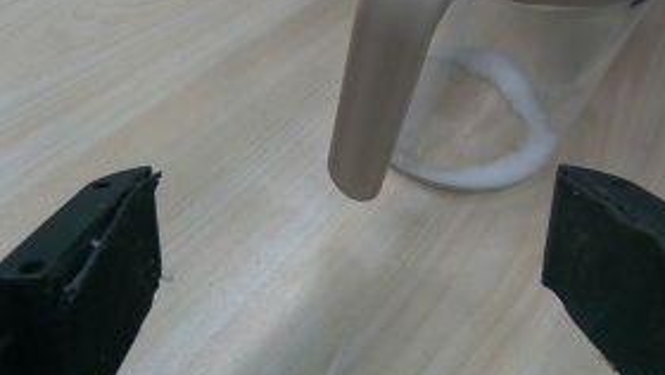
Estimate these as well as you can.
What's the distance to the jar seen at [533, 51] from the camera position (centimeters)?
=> Approximately 13.4 centimeters
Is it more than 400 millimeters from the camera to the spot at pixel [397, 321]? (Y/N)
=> N
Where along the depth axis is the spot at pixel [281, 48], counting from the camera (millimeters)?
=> Approximately 219 millimeters
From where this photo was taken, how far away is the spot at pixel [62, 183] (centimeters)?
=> Approximately 16.7 centimeters
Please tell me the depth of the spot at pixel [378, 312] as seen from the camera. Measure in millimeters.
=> Approximately 152 millimeters
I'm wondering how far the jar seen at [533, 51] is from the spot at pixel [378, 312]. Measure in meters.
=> Approximately 0.084 meters
